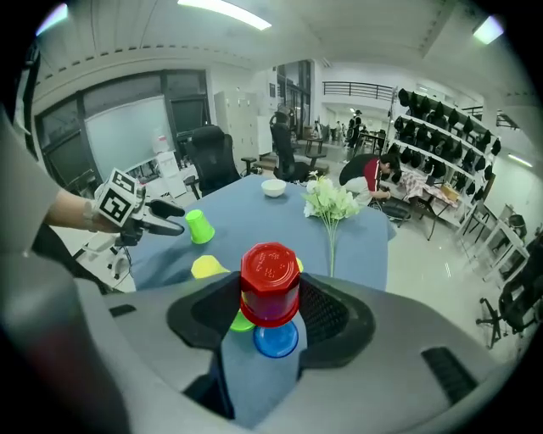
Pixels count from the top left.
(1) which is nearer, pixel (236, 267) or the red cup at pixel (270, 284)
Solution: the red cup at pixel (270, 284)
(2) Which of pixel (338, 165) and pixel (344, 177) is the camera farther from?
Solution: pixel (338, 165)
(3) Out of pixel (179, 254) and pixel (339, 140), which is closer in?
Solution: pixel (179, 254)
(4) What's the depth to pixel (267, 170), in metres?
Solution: 2.92m
